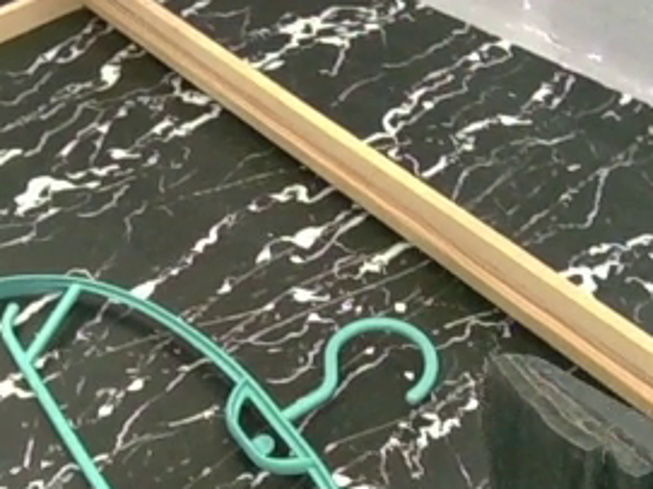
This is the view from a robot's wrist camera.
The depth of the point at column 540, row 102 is 675 millimeters.
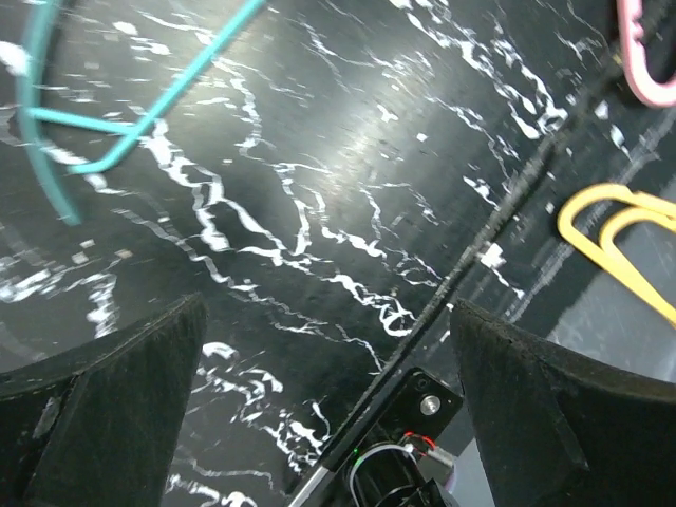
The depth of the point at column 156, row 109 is 273 millimeters.
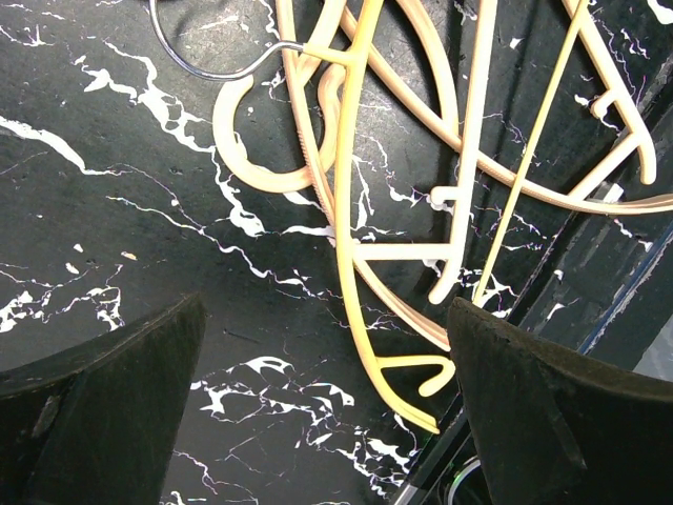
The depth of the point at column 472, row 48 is 223 millimeters.
